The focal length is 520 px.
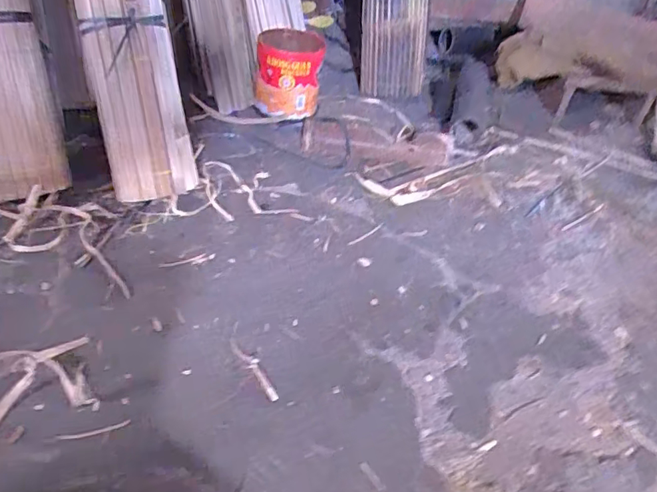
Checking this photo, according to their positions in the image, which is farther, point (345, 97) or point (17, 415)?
point (345, 97)

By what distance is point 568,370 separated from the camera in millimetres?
763

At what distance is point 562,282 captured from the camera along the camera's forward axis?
89.9 centimetres

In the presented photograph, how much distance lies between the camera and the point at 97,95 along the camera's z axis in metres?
0.896

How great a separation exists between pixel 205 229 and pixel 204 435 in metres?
0.370

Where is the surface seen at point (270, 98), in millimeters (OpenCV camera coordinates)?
(-127, -323, 1144)

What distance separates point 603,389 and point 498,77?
0.930 meters

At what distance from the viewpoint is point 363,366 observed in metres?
0.717

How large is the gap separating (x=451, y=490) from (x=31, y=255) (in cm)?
66.5

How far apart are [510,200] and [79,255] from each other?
2.627 feet

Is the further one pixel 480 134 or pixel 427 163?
pixel 480 134

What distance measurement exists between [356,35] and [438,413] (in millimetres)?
924

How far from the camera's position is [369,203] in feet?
3.274

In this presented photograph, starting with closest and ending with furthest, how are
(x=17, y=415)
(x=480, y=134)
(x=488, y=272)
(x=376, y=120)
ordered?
(x=17, y=415)
(x=488, y=272)
(x=480, y=134)
(x=376, y=120)

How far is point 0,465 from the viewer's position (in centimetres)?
53.6

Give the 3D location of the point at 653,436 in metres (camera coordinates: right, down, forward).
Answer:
(0.417, 0.246, 0.701)

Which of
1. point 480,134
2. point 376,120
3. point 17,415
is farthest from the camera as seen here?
point 376,120

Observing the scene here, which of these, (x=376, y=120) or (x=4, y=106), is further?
(x=376, y=120)

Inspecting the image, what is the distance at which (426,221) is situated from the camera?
0.975 m

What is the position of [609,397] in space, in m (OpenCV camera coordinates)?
(0.382, 0.207, 0.738)

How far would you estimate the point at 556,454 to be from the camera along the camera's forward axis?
66.2 centimetres

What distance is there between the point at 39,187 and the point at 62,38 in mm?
288

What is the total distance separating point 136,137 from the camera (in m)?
0.906
